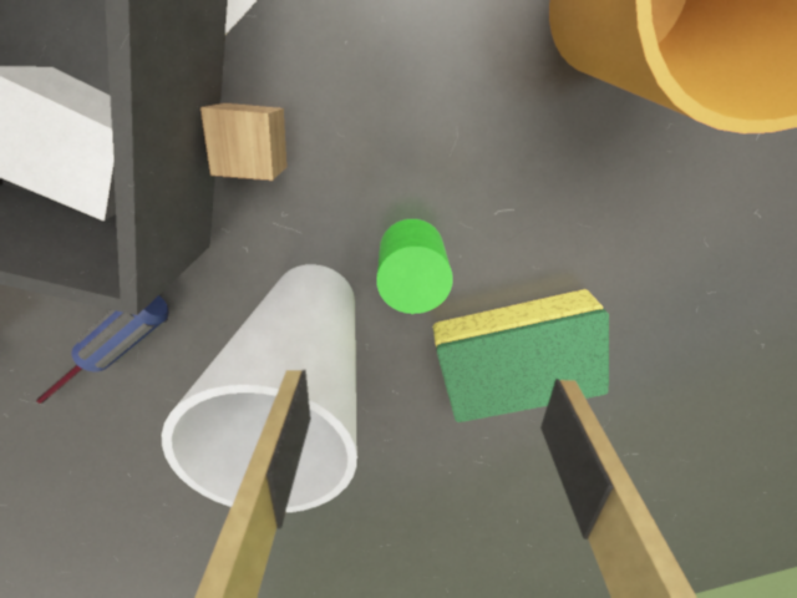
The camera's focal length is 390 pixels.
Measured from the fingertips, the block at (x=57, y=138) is 0.17 m away.
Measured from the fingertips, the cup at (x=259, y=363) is 0.06 m away.
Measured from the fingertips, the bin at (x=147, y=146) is 0.12 m away.
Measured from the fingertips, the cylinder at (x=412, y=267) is 0.08 m away.
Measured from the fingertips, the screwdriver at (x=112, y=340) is 0.20 m away.
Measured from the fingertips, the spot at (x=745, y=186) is 0.21 m away.
